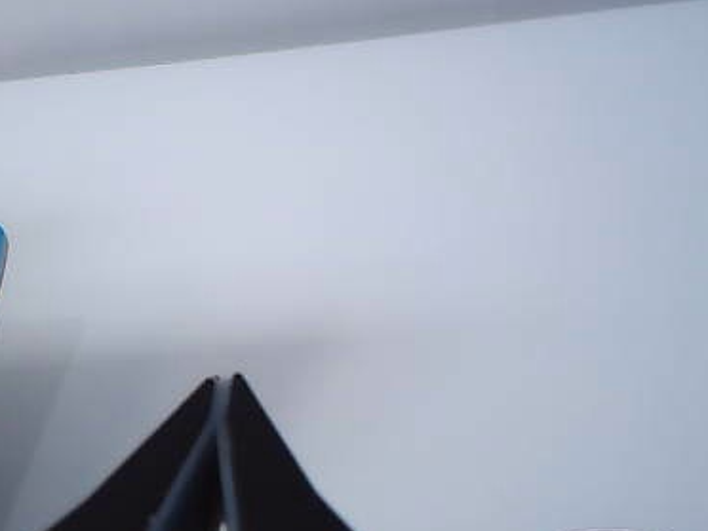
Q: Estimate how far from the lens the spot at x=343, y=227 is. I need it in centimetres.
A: Around 39.5 centimetres.
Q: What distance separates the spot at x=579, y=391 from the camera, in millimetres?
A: Looks like 303 millimetres.
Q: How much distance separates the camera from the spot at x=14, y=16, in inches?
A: The camera is 22.5 inches from the spot at x=14, y=16.
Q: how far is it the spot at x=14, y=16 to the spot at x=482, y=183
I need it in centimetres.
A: About 35.6 centimetres apart.
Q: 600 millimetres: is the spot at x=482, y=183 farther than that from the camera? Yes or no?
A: no
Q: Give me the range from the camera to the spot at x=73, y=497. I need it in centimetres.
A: The camera is 28.2 centimetres from the spot at x=73, y=497.
